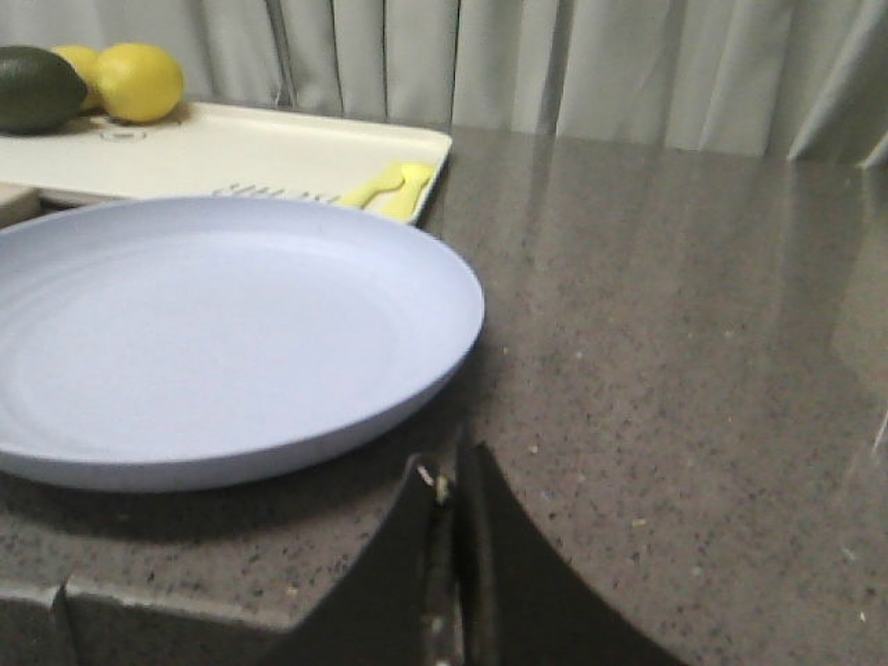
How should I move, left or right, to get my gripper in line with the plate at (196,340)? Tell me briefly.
Left, judging by the image.
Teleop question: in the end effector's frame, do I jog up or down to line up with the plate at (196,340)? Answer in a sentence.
It's down in the gripper's frame.
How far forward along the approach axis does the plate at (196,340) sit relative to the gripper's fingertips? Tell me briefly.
About 178 millimetres along the axis.
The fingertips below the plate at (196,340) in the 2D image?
Yes.
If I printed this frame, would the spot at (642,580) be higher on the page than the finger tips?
No.
